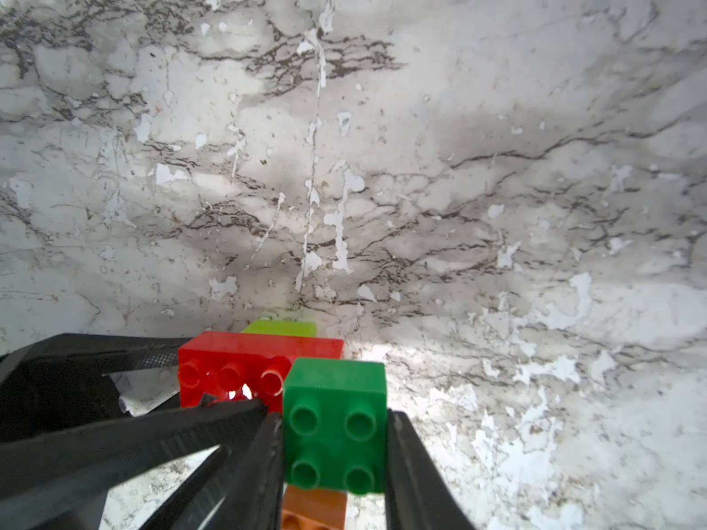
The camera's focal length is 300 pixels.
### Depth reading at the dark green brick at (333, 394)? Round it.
8 cm

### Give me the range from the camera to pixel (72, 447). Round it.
7 cm

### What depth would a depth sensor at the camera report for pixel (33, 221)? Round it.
15 cm

